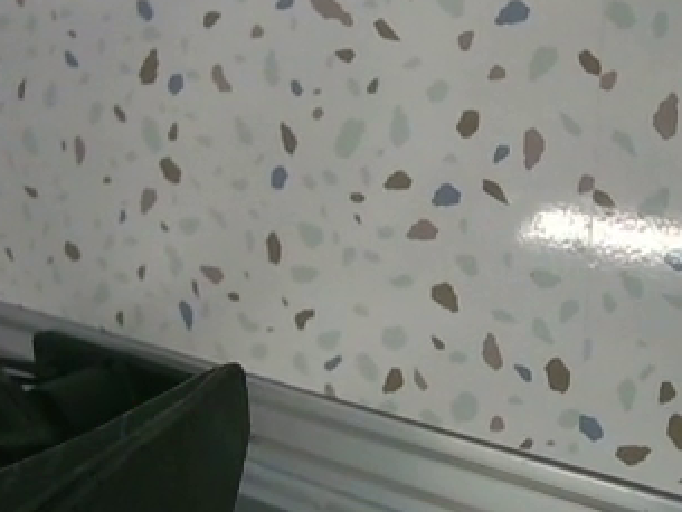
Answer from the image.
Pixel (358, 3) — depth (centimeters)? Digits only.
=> 48.8
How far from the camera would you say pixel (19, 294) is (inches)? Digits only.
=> 30.0
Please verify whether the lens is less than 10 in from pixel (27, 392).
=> no
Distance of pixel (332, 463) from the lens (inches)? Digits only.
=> 22.5
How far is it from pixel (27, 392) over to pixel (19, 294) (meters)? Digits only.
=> 0.174
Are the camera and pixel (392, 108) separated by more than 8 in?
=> yes
